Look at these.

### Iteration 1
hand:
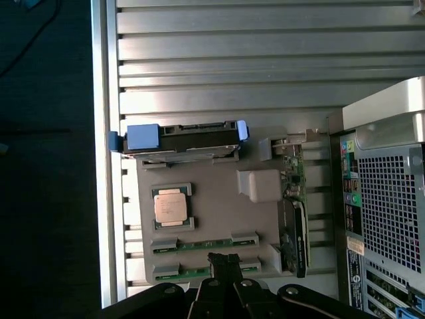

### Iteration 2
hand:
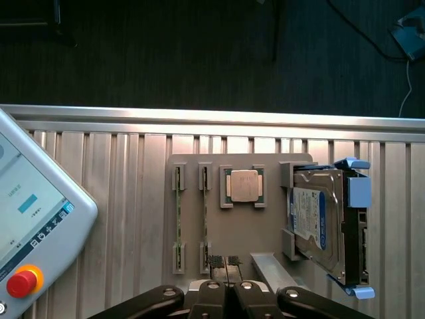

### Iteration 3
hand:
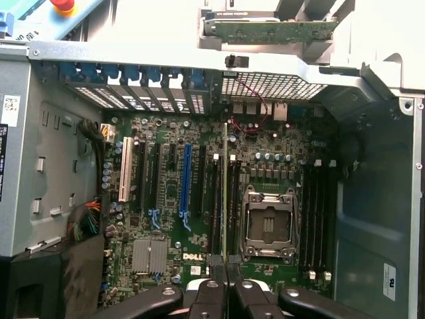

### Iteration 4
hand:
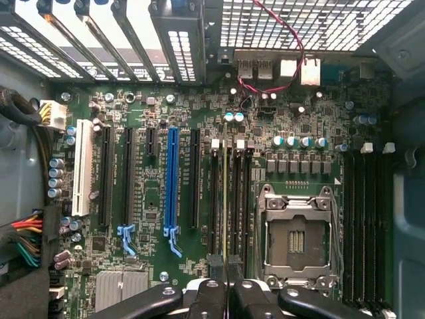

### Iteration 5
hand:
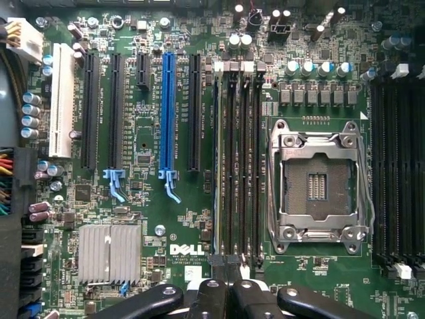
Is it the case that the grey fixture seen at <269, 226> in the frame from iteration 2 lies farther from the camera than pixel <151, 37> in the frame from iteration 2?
Nope.
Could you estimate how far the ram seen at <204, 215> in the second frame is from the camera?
The ram seen at <204, 215> in the second frame is at a depth of 36.1 cm.
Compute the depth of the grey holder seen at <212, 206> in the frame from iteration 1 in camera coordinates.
The camera is separated from the grey holder seen at <212, 206> in the frame from iteration 1 by 37.0 cm.
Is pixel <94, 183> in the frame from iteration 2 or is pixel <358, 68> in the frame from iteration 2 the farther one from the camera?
Between pixel <358, 68> in the frame from iteration 2 and pixel <94, 183> in the frame from iteration 2, the one that lies farther from the camera is pixel <358, 68> in the frame from iteration 2.
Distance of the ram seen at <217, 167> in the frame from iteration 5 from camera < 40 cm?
Yep.
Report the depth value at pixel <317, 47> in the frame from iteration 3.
In camera coordinates, pixel <317, 47> in the frame from iteration 3 has a depth of 36.1 cm.
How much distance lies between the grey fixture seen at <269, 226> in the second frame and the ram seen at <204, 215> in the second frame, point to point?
The Euclidean distance from the grey fixture seen at <269, 226> in the second frame to the ram seen at <204, 215> in the second frame measures 9.4 cm.
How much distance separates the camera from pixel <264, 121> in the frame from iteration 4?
Measured from the camera, pixel <264, 121> in the frame from iteration 4 is 24.9 cm away.
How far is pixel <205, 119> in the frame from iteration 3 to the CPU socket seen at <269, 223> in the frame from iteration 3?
Measured in 3D, the distance from pixel <205, 119> in the frame from iteration 3 to the CPU socket seen at <269, 223> in the frame from iteration 3 is 16.7 cm.
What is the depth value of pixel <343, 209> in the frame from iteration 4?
Looking through the camera, pixel <343, 209> in the frame from iteration 4 is about 24.5 cm away.
